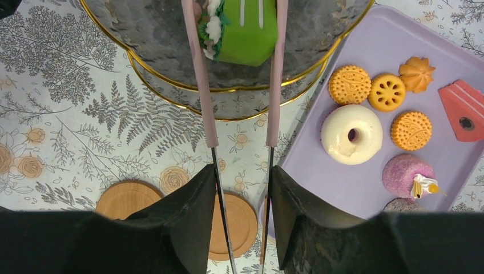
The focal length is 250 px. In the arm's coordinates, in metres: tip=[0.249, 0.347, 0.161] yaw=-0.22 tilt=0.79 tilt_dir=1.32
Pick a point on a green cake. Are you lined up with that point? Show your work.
Green cake: pixel (237, 41)
Spot straight below the gripper: (240, 144)
Offset right in the image ≈ -0.003 m
Offset up in the image ≈ 0.067 m
Image right, in the arm's axes = (cos(yaw), sin(yaw)) = (cos(-0.22), sin(-0.22)) = (0.976, -0.218)
Image up, in the arm's axes = (-sin(yaw), cos(yaw)) = (0.218, 0.976)
Move = offset right · image right + offset up · image up = -0.003 · (0.976, -0.218) + 0.067 · (0.218, 0.976) = (0.012, 0.066) m
Target = tip + move = (0.249, 0.347) + (0.012, 0.066) = (0.261, 0.413) m
Distance to move = √(0.012² + 0.066²) = 0.067 m
Lined up (within 0.02 m)? 0.067 ≥ 0.02, so no
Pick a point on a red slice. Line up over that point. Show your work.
Red slice: pixel (463, 99)
Spot straight below the gripper: (240, 144)
Offset right in the image ≈ 0.264 m
Offset up in the image ≈ 0.053 m
Image right, in the arm's axes = (cos(yaw), sin(yaw)) = (cos(-0.22), sin(-0.22)) = (0.976, -0.218)
Image up, in the arm's axes = (-sin(yaw), cos(yaw)) = (0.218, 0.976)
Move = offset right · image right + offset up · image up = 0.264 · (0.976, -0.218) + 0.053 · (0.218, 0.976) = (0.269, -0.006) m
Target = tip + move = (0.249, 0.347) + (0.269, -0.006) = (0.518, 0.341) m
Distance to move = √(0.269² + (-0.006)²) = 0.269 m
Lined up to begin with (within 0.02 m)? 0.269 ≥ 0.02, so no
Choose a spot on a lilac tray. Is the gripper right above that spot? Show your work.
Lilac tray: pixel (388, 38)
Spot straight below the gripper: (240, 144)
Offset right in the image ≈ 0.180 m
Offset up in the image ≈ 0.127 m
Image right, in the arm's axes = (cos(yaw), sin(yaw)) = (cos(-0.22), sin(-0.22)) = (0.976, -0.218)
Image up, in the arm's axes = (-sin(yaw), cos(yaw)) = (0.218, 0.976)
Move = offset right · image right + offset up · image up = 0.180 · (0.976, -0.218) + 0.127 · (0.218, 0.976) = (0.203, 0.085) m
Target = tip + move = (0.249, 0.347) + (0.203, 0.085) = (0.452, 0.432) m
Distance to move = √(0.203² + 0.085²) = 0.220 m
Lined up (within 0.02 m)? 0.220 ≥ 0.02, so no
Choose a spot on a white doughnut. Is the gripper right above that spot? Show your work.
White doughnut: pixel (351, 117)
Spot straight below the gripper: (240, 144)
Offset right in the image ≈ 0.123 m
Offset up in the image ≈ 0.033 m
Image right, in the arm's axes = (cos(yaw), sin(yaw)) = (cos(-0.22), sin(-0.22)) = (0.976, -0.218)
Image up, in the arm's axes = (-sin(yaw), cos(yaw)) = (0.218, 0.976)
Move = offset right · image right + offset up · image up = 0.123 · (0.976, -0.218) + 0.033 · (0.218, 0.976) = (0.127, 0.005) m
Target = tip + move = (0.249, 0.347) + (0.127, 0.005) = (0.376, 0.352) m
Distance to move = √(0.127² + 0.005²) = 0.127 m
Lined up (within 0.02 m)? 0.127 ≥ 0.02, so no
